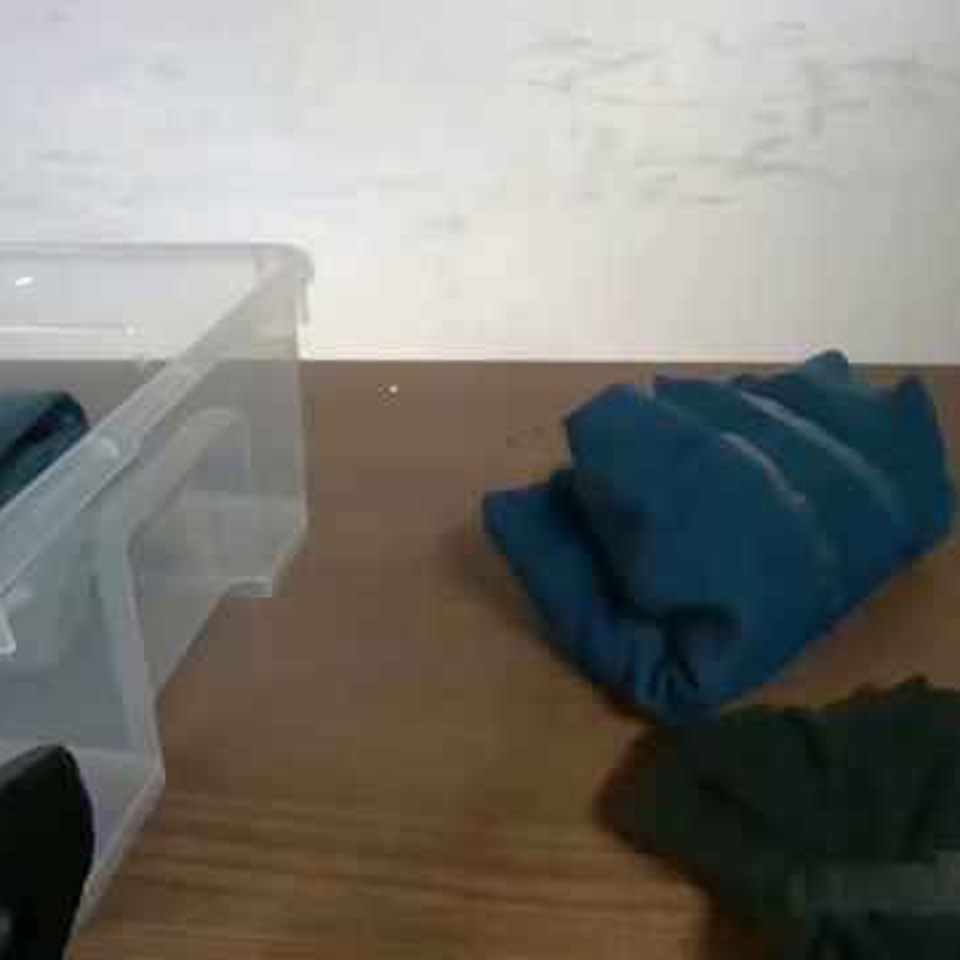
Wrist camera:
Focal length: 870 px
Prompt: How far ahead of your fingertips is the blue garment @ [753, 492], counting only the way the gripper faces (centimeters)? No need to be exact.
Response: 21

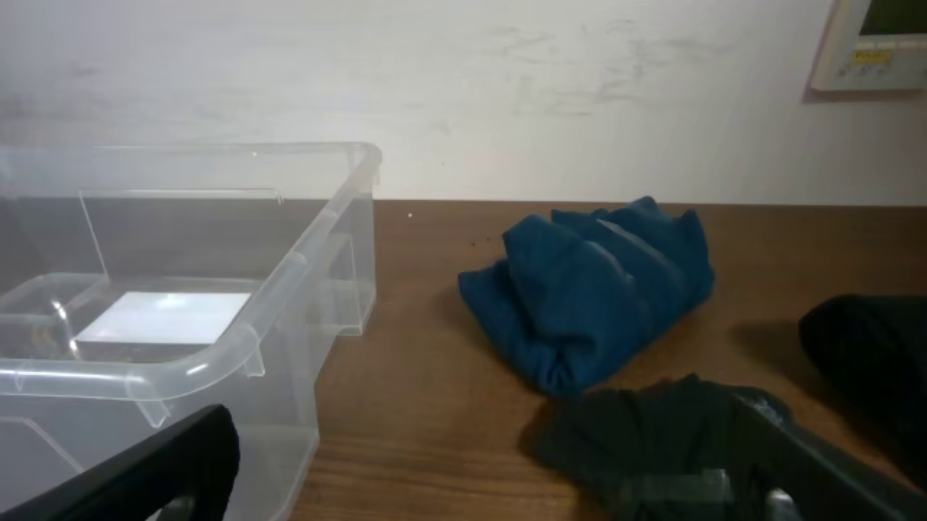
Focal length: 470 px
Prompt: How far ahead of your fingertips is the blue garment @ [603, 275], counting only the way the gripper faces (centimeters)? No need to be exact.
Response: 20

